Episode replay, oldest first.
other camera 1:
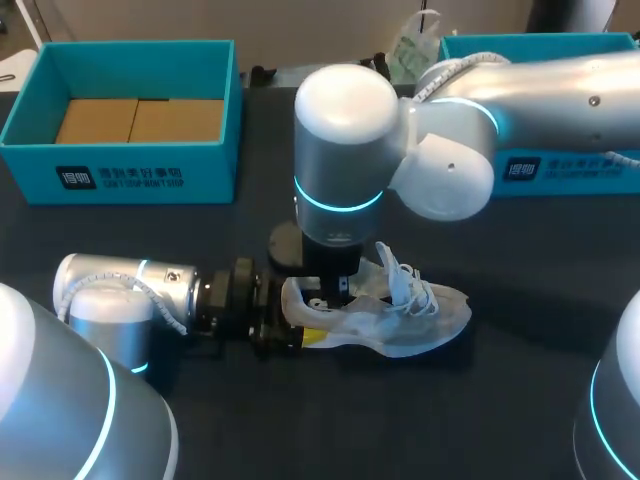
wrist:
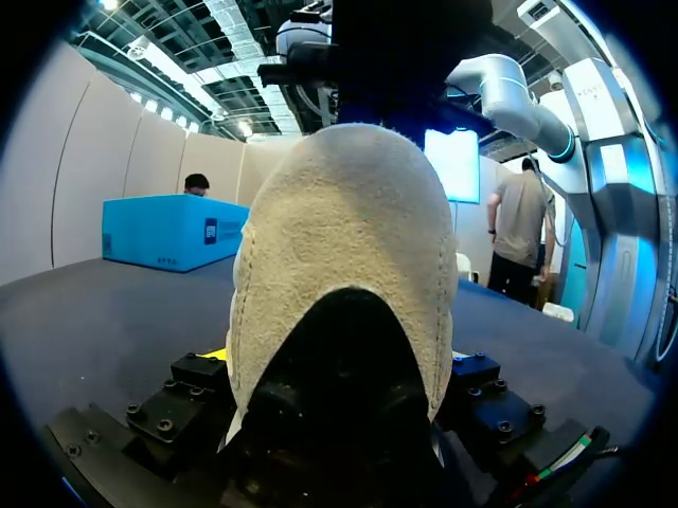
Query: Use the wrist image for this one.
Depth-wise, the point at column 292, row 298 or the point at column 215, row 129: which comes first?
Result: point at column 292, row 298
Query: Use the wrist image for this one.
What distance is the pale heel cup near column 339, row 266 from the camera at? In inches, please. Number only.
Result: 2.5
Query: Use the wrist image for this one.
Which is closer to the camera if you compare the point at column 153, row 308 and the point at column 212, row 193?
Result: point at column 153, row 308
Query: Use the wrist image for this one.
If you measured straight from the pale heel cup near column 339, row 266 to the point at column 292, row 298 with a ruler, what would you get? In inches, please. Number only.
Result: 0.6
